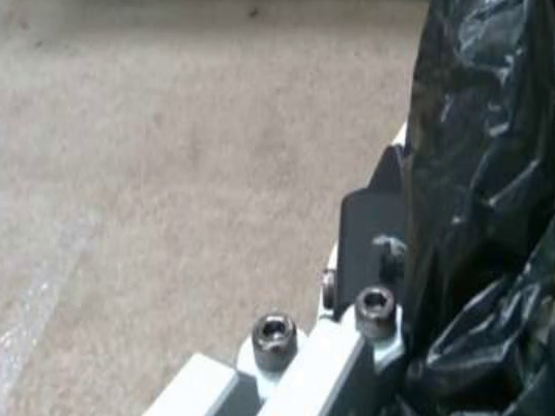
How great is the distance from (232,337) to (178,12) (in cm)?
46.8

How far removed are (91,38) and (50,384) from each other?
445 mm

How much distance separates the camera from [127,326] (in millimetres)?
498

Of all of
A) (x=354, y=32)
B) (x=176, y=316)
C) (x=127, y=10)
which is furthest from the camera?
(x=127, y=10)

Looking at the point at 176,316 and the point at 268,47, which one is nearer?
the point at 176,316

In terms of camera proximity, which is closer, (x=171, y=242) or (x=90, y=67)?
(x=171, y=242)

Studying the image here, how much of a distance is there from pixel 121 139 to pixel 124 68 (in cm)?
12.2

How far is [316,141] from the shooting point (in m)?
0.595

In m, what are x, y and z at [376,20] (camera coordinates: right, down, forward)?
(0.141, -0.203, 0.710)

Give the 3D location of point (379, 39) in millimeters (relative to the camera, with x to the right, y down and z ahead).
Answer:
(141, -175, 684)

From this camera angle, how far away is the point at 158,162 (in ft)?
2.026

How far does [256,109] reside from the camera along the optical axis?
0.646 metres

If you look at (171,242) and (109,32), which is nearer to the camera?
(171,242)

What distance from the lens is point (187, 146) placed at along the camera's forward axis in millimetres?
626

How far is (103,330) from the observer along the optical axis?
1.646 feet

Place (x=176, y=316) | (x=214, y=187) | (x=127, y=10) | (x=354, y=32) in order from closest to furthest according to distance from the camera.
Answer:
(x=176, y=316), (x=214, y=187), (x=354, y=32), (x=127, y=10)

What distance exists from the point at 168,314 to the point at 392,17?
0.440 meters

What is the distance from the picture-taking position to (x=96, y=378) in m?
0.474

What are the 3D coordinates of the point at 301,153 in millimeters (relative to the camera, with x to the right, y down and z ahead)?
(28, -47, 588)

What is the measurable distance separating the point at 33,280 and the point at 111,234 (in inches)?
3.09

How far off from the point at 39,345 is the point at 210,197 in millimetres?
190

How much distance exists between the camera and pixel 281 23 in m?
0.740

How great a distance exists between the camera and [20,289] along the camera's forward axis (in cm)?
54.8
